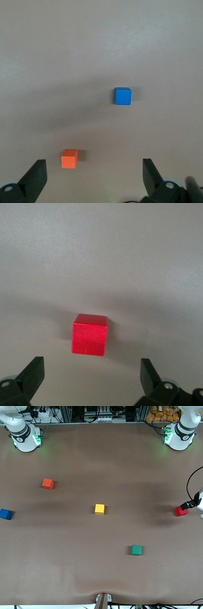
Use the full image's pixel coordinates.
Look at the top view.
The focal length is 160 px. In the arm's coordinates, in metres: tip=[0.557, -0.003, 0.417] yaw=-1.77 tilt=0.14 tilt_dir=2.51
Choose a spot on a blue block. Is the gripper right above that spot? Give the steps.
Blue block: at (123, 95)
Where the gripper would land: (108, 90)
Offset right in the picture ≈ 0.049 m
Offset up in the picture ≈ -0.010 m
Picture right, in the arm's axes = (cos(yaw), sin(yaw)) = (cos(-1.77), sin(-1.77)) = (-0.198, -0.980)
Picture up, in the arm's axes = (-sin(yaw), cos(yaw)) = (0.980, -0.198)
Move = offset right × picture right + offset up × picture up = 0.049 × (-0.198, -0.980) + (-0.010) × (0.980, -0.198) = (-0.020, -0.046) m
Target = tip + move = (0.557, -0.003) + (-0.020, -0.046) = (0.537, -0.049) m
Distance to move = √((-0.020)² + (-0.046)²) = 0.050 m
Lined up (within 0.02 m)? 0.050 ≥ 0.02, so no
